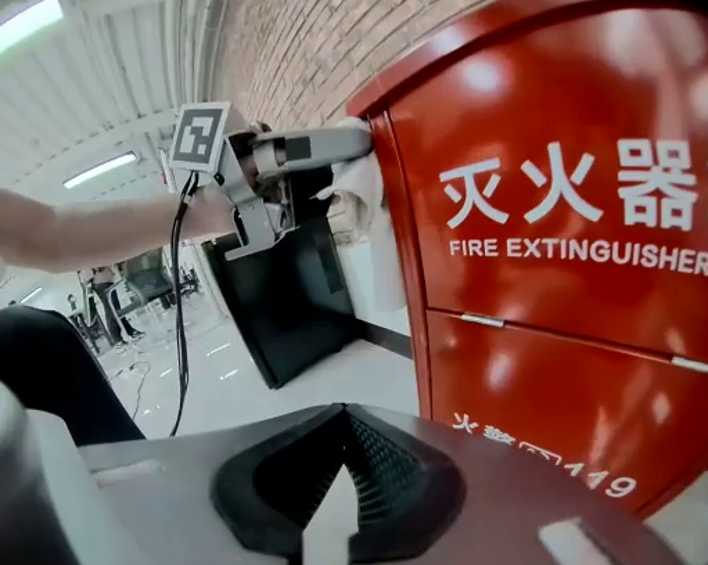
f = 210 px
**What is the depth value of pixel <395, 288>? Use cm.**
23.0 centimetres

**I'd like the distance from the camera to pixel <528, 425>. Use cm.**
13.8 centimetres

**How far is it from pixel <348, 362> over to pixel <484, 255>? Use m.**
0.602 metres

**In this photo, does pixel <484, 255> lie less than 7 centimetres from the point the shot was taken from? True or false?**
false

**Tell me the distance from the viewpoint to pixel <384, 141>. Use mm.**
174 millimetres

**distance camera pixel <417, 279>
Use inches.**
8.0 inches

